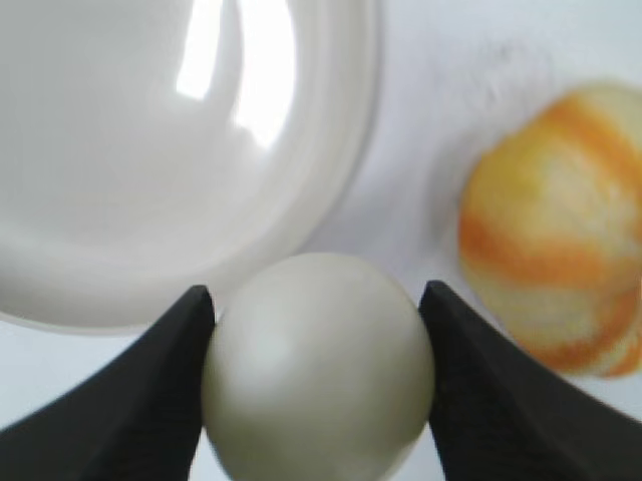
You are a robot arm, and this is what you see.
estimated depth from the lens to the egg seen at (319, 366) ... 0.090 m
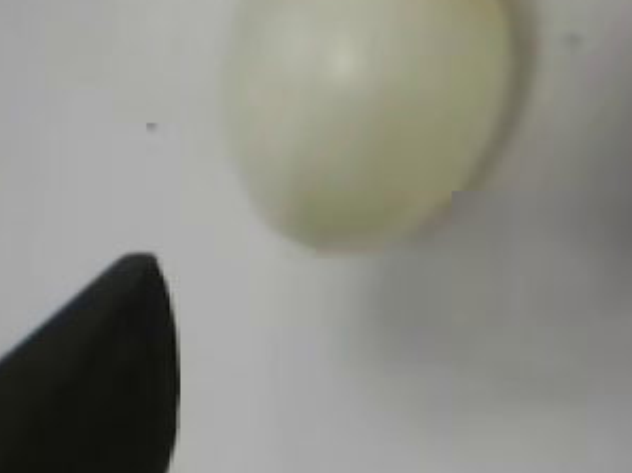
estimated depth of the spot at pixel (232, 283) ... 0.209 m
